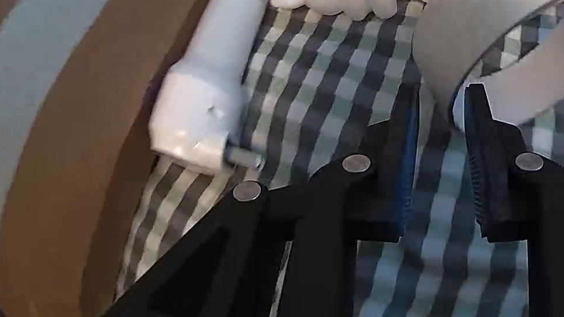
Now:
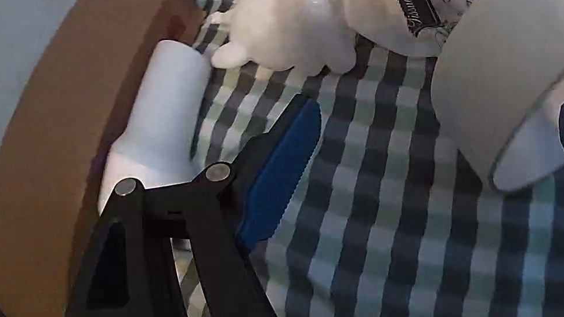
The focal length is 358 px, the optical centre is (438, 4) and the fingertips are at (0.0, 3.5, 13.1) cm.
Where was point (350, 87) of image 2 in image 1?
[391, 31]
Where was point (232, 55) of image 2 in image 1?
out of view
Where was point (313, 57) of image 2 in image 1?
[362, 4]
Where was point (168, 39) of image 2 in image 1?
out of view
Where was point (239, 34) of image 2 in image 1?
out of view
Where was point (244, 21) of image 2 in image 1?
out of view
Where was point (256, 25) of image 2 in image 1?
out of view
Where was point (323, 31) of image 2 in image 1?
out of view
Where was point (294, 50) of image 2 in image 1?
out of view
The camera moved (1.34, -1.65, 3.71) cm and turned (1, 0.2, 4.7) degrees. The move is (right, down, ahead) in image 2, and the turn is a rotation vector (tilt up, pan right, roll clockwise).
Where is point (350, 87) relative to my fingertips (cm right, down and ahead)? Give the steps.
Match in image 1: (391, 31)
Lens distortion: small
Corrected for the turn = (391, 31) rotated by (-1, -0.2, -4.7) degrees = (392, 41)
Parallax in y = 41 - 87 = -46 px
Pixels from centre = 41 - 4 = 37 px
Depth = (focal length * move down - pixels from centre * move ahead) / parallax = (358 * (-1.65) - 37 * 3.71) / (-46) = (-590.7 - 137.27) / (-46) = -727.97 / (-46) = 15.8 cm
Right of the camera ~ -4.0 cm
Down from the camera ~ 3.8 cm
Offset = (right, down, depth) - fingertips = (-4.0, 3.8, 15.8) - (0.0, 3.5, 13.1) = (-4.0, 0.3, 2.7) cm
Would the fingertips close on that exact spot? no
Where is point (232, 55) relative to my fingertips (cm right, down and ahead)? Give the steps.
Match in image 1: out of view, so can't triangulate
Depth ~ 14.1 cm
Right of the camera ~ -9.3 cm
Down from the camera ~ 2.3 cm
Offset = (right, down, depth) - fingertips = (-9.3, 2.3, 14.1) - (0.0, 3.5, 13.1) = (-9.3, -1.2, 1.0) cm
Would the fingertips close on that exact spot? no
